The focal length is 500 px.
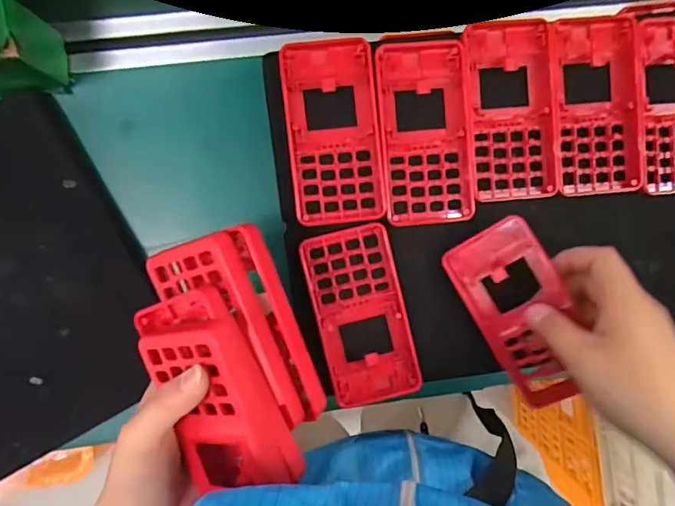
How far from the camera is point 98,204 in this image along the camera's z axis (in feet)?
1.347

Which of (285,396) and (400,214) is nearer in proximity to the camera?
(285,396)

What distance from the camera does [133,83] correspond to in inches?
17.38

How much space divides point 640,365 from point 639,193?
5.90 inches

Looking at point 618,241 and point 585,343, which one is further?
point 618,241

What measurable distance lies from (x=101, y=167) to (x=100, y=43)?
105 millimetres

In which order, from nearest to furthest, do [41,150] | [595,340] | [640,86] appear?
[595,340]
[640,86]
[41,150]

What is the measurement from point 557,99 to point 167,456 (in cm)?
33.9

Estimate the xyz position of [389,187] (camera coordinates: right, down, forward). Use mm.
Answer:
(37, -47, 355)

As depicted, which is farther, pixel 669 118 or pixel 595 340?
pixel 669 118

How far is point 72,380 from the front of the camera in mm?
407

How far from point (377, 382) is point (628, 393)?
16.2 centimetres

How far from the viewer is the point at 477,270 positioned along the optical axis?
354mm

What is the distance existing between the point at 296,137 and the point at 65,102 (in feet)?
0.643

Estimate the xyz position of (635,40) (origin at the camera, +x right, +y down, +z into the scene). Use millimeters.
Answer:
(209, -149, 346)

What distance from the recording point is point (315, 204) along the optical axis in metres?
0.357

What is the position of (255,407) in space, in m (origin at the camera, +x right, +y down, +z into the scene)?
(-0.043, 0.081, 0.267)

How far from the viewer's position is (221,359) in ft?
0.831

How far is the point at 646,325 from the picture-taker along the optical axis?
279 mm

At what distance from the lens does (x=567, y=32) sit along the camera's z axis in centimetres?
35.3

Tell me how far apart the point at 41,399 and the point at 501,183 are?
15.48 inches

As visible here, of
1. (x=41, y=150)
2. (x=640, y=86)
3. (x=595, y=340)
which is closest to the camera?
(x=595, y=340)

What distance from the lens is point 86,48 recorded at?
416 mm
